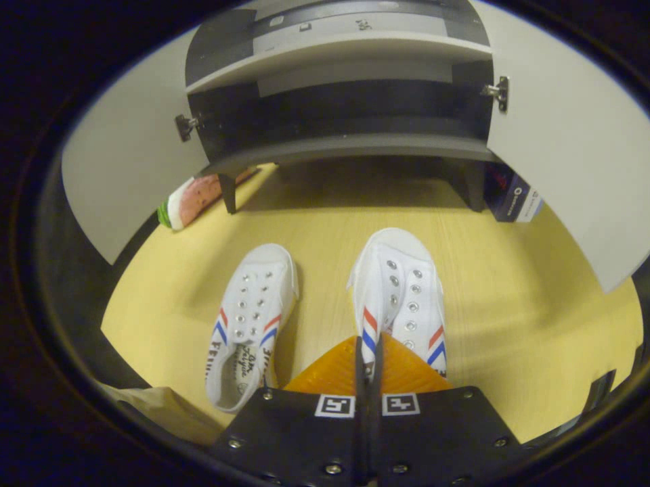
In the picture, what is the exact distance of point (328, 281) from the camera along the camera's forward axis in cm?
23.7

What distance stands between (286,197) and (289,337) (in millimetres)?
281

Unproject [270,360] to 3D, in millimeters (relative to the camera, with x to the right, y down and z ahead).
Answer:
(-47, 101, 145)

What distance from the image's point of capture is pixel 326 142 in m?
0.270

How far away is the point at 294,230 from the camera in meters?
0.314

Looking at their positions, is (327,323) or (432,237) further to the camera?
(432,237)

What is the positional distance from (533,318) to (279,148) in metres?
0.409

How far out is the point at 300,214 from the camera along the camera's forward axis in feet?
1.119

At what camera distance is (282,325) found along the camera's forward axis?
176 millimetres

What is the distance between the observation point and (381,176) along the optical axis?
387mm

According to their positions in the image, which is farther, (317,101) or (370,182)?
(317,101)

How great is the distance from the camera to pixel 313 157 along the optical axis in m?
0.260

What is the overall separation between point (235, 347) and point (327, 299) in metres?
0.109

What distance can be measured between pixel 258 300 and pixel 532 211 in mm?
388

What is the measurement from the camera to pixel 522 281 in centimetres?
17.2

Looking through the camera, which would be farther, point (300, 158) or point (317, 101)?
point (317, 101)

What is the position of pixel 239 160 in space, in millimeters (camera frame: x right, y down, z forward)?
(-135, -140, 293)

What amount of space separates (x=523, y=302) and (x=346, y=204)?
11.50 inches

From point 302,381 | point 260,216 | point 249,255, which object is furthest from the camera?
point 260,216

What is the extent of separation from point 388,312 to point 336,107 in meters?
0.525

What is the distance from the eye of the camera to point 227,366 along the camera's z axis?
0.470ft

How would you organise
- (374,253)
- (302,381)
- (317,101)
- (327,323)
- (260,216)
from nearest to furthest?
1. (302,381)
2. (374,253)
3. (327,323)
4. (260,216)
5. (317,101)

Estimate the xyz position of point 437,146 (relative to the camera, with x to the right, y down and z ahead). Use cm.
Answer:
(12.7, -13.4, 21.1)
